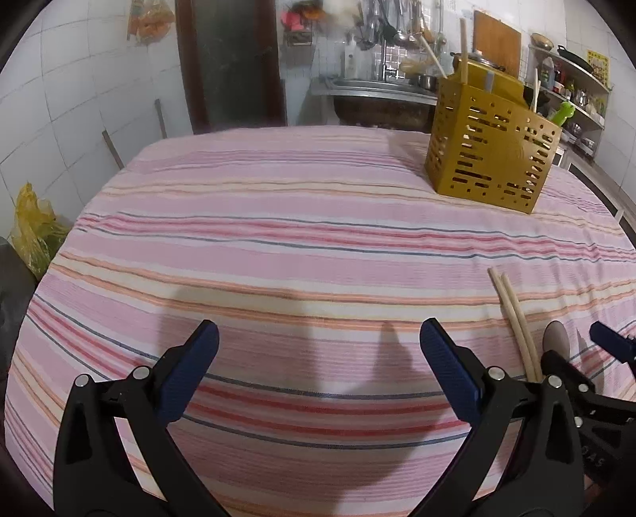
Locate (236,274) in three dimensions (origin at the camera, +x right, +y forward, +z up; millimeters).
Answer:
(-57, 168, -15)

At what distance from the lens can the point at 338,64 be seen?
1098mm

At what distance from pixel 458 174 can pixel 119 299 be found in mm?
344

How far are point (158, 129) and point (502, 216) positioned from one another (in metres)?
1.84

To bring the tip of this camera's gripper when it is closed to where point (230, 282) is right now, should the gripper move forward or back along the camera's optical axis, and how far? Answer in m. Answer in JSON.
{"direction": "forward", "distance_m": 0.032}

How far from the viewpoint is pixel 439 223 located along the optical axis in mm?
206

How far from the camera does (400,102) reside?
84.4 cm

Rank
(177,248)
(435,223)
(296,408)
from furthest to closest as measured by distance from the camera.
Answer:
(435,223)
(177,248)
(296,408)

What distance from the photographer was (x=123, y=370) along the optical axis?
109 millimetres

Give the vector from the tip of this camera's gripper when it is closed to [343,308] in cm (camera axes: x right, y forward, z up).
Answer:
(1.6, 2.0, 0.1)

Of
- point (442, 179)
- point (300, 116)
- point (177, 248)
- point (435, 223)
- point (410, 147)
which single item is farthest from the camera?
point (300, 116)

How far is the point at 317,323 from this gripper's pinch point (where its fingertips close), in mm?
14

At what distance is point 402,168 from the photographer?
0.914ft

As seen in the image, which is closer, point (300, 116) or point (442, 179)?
point (442, 179)

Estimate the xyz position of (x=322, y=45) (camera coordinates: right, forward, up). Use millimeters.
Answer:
(28, 1017, 1167)

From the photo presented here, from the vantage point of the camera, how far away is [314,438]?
3.79 inches

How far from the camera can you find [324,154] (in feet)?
0.98

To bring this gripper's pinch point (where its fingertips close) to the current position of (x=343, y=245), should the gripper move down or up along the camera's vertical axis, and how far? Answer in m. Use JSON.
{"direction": "up", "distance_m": 0.041}

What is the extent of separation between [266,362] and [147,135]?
1677 millimetres

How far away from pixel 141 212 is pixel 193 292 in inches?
5.72

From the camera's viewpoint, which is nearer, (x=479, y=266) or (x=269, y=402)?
(x=269, y=402)

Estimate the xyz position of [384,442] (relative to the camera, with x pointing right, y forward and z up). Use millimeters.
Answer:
(33, 93, -95)

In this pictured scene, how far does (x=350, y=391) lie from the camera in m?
0.11

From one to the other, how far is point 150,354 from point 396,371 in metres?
0.15

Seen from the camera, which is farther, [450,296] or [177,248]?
[177,248]

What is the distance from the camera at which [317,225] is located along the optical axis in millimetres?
203

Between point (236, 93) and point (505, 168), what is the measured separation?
154.3 cm
